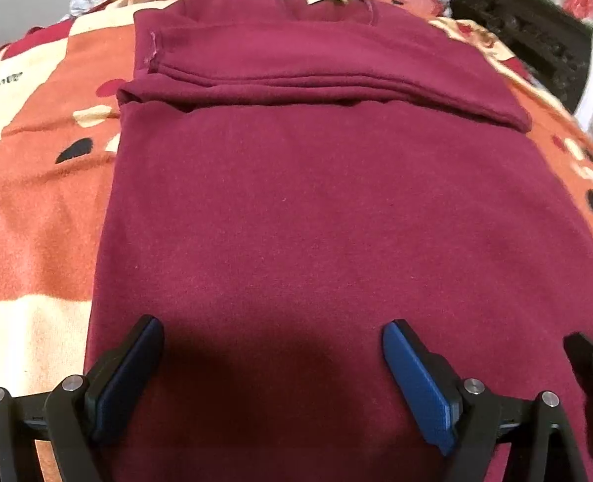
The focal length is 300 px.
**which of pixel (156,402) and pixel (59,209) does the camera see from farther away**
pixel (59,209)

**Range to pixel (58,172), in centimeters? Roughly is fine.**
Somewhere near 14 cm.

**Need the closer of pixel (345,325) and pixel (333,217) to the camera.**
pixel (345,325)

**How far from the camera would you say pixel (265,339) is, in centimeters? Roughly is fine.**
Around 10 cm.

**How far is it from pixel (45,227) over to pixel (58,172), in centimeters? Roughly is fine.**
About 4 cm apart.

**Distance of pixel (45,227) from the lens, in centimeters? Roughly is fine.**
It's roughly 12 cm from the lens.

